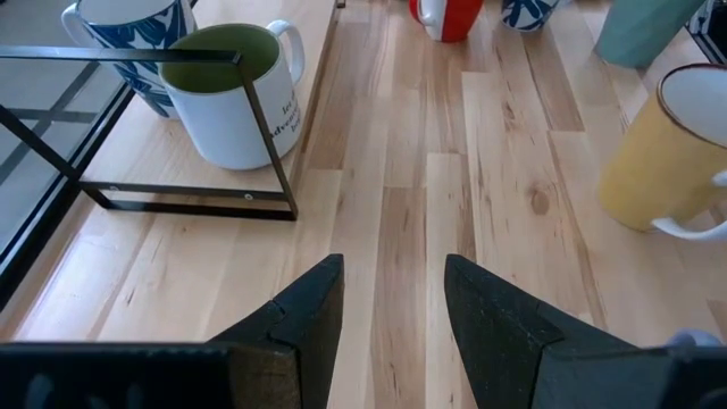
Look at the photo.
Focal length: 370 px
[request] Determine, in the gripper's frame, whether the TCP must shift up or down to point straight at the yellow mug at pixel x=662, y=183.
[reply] It's down in the gripper's frame.
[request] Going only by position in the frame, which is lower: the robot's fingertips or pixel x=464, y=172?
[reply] In the frame, the robot's fingertips appear lower than pixel x=464, y=172.
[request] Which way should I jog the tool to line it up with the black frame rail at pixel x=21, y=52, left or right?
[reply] Looks like left.
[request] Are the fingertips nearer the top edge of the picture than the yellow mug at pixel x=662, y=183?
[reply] No.
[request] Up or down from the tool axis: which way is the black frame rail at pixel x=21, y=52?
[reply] Move the gripper up.
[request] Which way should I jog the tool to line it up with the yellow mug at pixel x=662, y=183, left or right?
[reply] Looks like right.
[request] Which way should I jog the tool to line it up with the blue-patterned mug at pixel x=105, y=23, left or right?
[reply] Looks like left.
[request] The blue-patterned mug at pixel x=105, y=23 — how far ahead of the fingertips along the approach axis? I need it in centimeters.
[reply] About 23.2 centimeters, forward only.
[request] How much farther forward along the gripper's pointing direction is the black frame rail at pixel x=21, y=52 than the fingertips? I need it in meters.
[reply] Around 0.139 meters forward.
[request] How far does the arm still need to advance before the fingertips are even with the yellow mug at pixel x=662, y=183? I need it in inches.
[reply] About 7.0 inches along the axis.
